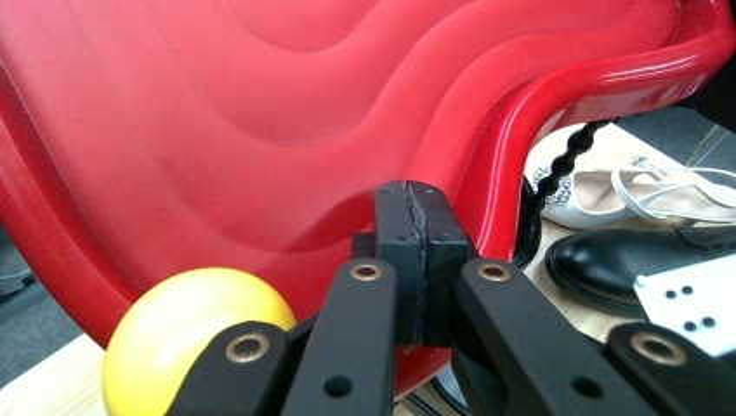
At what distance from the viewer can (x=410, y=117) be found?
12.6 centimetres

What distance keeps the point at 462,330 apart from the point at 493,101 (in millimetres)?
84

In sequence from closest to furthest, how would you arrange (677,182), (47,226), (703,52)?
(47,226)
(703,52)
(677,182)

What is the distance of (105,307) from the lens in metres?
0.077

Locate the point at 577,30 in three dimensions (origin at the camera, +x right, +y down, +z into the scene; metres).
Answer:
(0.083, -0.071, 0.149)

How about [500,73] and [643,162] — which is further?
[643,162]

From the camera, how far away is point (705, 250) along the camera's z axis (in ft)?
1.187

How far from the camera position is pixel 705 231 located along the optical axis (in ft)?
1.251

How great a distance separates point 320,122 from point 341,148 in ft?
0.033

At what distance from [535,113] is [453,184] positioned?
0.036 m

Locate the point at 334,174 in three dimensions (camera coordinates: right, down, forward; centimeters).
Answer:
(-1.1, -1.1, 11.8)

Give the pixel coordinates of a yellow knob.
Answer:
(186,333)

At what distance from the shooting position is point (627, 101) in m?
0.137

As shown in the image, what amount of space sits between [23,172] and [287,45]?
71 millimetres

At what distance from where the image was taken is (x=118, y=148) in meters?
0.093

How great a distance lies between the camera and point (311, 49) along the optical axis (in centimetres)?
11.4

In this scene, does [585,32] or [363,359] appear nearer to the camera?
[363,359]

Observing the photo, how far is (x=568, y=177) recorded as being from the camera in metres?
0.448
